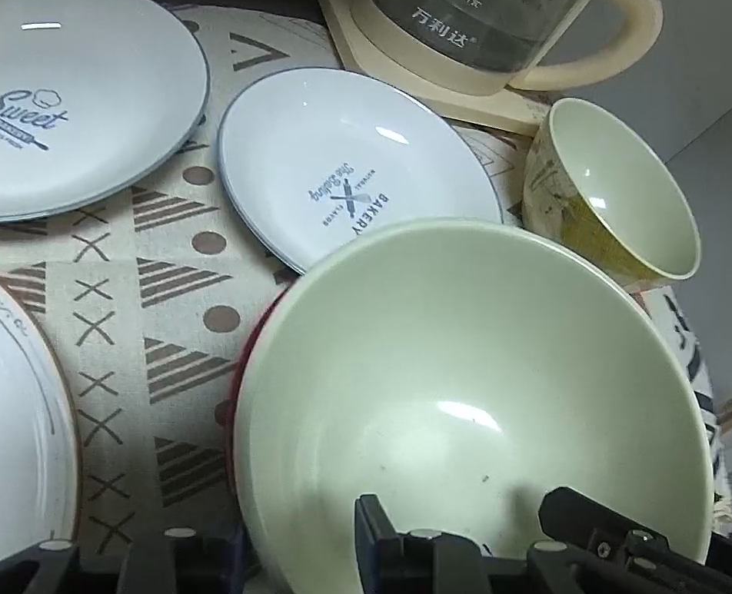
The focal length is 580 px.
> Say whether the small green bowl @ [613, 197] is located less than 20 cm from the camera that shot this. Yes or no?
No.
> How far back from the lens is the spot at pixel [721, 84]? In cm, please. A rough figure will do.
About 78 cm.
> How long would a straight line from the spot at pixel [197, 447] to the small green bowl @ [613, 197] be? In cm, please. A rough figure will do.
About 37 cm.
